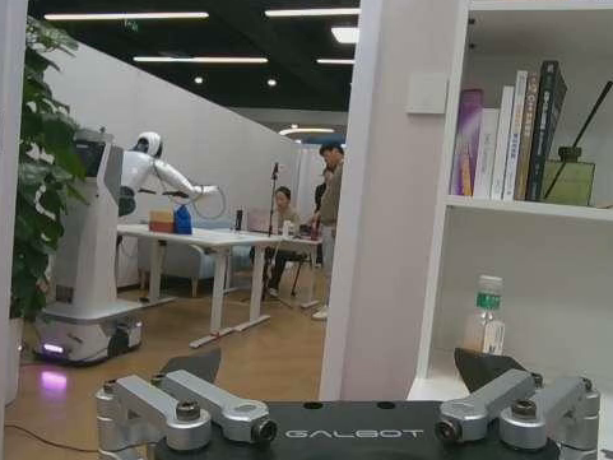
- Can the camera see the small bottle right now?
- yes
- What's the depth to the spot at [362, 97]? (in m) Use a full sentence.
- Seen from the camera, the spot at [362, 97] lies at a depth of 1.17 meters.
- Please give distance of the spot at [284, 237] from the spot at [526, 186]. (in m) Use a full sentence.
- The distance of the spot at [284, 237] from the spot at [526, 186] is about 3.77 meters.
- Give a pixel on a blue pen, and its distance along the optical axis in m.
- I don't see a blue pen.
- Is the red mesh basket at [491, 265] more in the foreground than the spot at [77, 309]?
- The camera can't see the red mesh basket from here.
